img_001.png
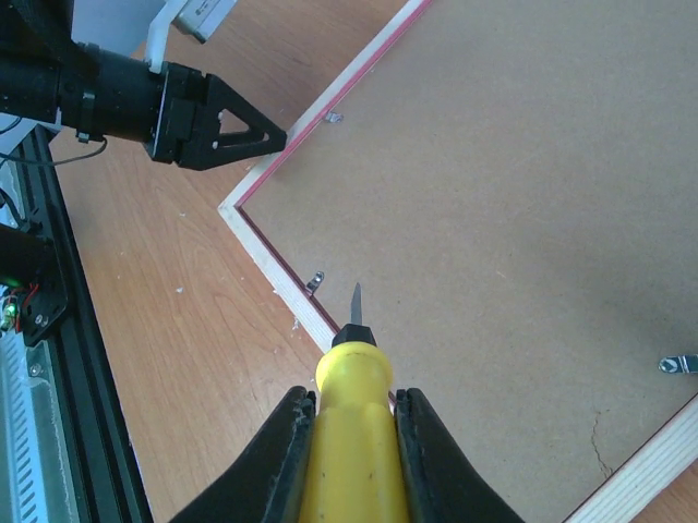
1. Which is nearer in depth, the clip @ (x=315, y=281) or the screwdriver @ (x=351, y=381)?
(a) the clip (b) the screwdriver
(b)
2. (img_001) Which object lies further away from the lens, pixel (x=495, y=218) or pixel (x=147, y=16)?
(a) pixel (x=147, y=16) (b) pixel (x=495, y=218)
(a)
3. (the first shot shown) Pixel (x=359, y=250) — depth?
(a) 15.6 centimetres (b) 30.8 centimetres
(b)
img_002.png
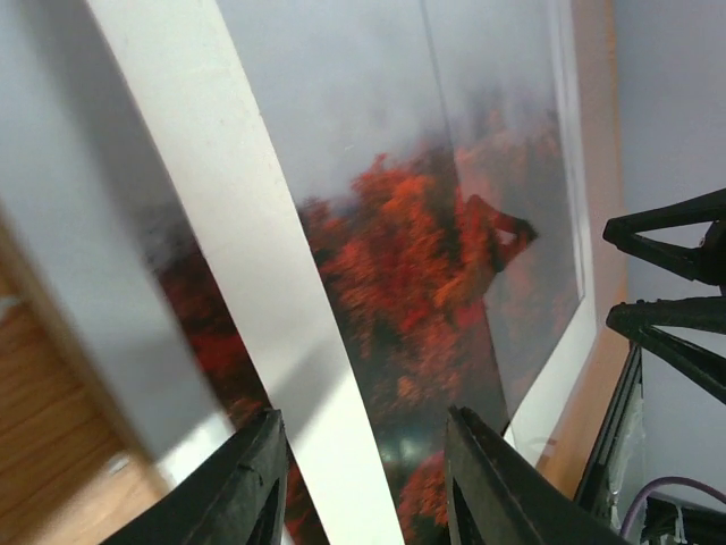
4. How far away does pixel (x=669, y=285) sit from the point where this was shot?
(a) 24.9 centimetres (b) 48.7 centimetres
(b)
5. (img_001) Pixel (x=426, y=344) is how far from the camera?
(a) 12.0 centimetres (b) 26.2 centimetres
(b)
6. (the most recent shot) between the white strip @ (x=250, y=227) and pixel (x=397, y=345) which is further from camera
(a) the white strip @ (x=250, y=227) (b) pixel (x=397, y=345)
(b)
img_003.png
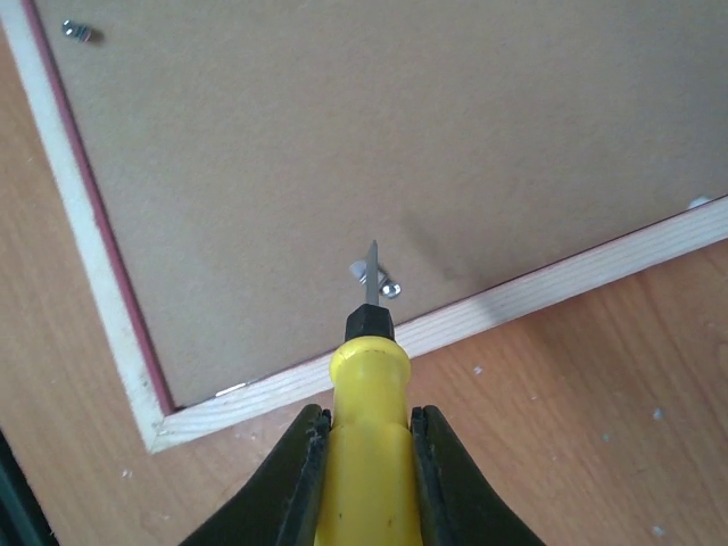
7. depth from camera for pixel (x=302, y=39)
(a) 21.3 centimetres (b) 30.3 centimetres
(a)
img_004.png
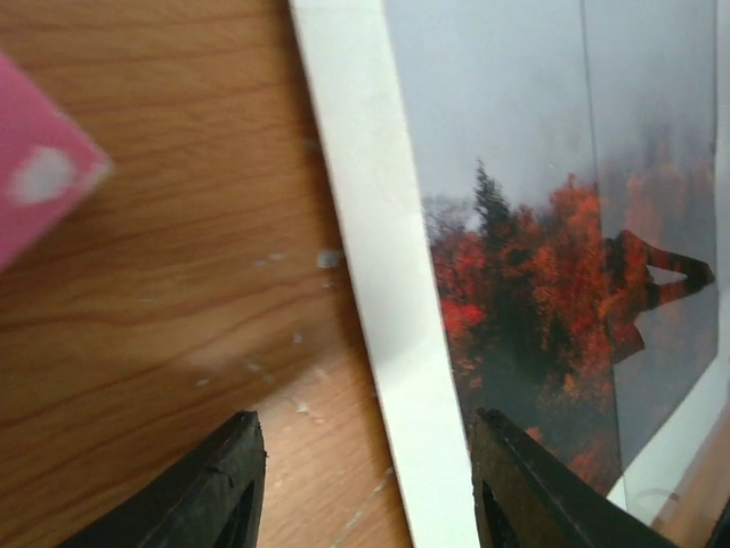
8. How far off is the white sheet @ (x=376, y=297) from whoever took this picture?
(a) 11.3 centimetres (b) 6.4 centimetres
(a)
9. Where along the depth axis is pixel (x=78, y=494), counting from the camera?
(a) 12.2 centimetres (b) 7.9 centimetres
(b)
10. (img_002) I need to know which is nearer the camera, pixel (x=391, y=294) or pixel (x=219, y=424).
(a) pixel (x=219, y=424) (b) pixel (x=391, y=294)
(a)
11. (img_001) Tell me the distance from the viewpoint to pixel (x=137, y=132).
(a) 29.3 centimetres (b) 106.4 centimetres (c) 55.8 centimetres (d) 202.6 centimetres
(a)
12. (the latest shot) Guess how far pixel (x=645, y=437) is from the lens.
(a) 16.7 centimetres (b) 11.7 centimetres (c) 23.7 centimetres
(c)
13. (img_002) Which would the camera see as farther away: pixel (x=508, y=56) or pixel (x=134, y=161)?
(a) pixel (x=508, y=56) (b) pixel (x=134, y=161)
(a)
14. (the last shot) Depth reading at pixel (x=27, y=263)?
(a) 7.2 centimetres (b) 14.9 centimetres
(a)
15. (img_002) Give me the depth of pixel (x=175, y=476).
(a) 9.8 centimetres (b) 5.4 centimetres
(a)
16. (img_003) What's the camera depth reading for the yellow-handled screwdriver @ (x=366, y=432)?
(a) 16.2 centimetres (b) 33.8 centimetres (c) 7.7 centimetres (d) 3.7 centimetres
(c)
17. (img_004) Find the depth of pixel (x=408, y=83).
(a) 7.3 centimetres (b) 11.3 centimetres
(b)
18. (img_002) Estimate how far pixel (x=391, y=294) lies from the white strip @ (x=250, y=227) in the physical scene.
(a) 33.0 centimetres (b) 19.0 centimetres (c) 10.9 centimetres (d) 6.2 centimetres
(d)
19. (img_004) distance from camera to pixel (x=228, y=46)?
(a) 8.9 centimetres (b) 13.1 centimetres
(a)
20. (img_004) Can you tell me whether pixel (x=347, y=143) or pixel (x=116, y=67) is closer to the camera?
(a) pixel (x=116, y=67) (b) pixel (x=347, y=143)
(a)
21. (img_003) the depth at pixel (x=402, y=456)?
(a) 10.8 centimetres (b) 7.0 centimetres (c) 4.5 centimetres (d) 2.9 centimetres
(b)
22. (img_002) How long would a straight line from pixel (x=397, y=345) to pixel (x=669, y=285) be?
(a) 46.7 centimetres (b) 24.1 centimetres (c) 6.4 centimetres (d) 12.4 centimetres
(a)
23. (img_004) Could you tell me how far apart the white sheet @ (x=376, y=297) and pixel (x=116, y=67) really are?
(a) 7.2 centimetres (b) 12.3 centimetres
(a)
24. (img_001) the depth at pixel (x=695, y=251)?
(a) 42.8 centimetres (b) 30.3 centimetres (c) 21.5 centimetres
(c)
